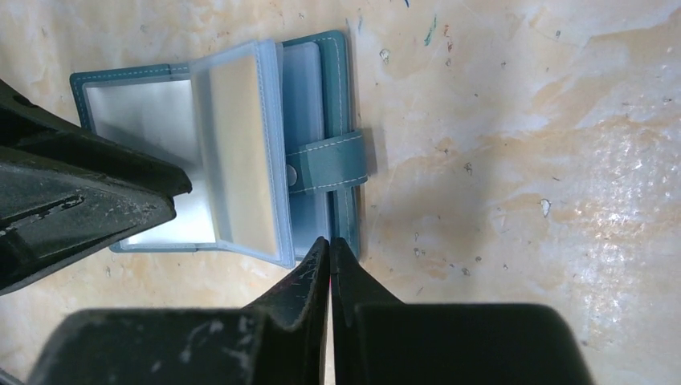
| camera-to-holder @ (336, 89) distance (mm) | 146 |
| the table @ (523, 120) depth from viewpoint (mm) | 124 |
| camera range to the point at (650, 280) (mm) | 116 |
